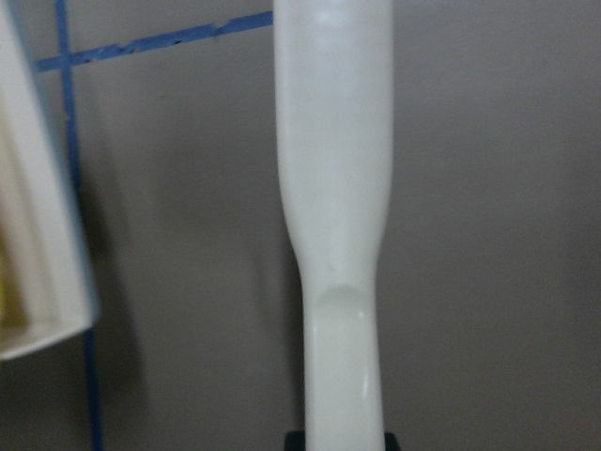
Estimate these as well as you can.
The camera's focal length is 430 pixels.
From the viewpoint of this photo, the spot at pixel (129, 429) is 0.35 m away.
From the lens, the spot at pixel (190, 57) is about 0.33 m away.
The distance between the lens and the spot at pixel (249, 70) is 0.32 m.
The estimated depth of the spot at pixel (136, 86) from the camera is 0.34 m.
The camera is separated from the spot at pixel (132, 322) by 0.34 m.
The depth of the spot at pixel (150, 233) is 0.34 m.
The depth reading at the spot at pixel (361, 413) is 0.13 m.
